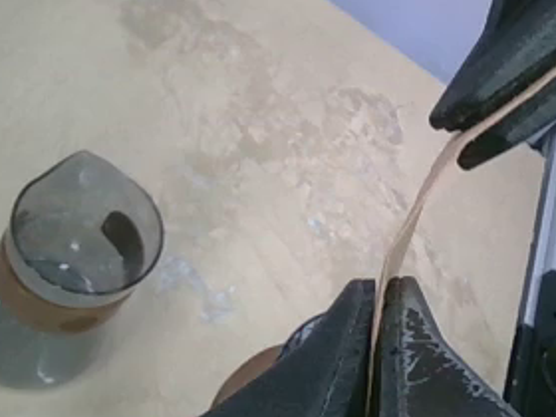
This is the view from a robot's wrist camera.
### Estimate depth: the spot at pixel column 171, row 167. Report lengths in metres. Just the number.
0.598

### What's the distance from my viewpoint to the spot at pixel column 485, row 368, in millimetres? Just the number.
637

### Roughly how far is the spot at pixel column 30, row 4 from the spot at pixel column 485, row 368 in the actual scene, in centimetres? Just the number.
45.8

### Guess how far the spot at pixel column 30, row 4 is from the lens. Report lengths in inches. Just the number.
24.1

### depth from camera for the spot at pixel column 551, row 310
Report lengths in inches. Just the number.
26.9

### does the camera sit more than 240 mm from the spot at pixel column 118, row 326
yes

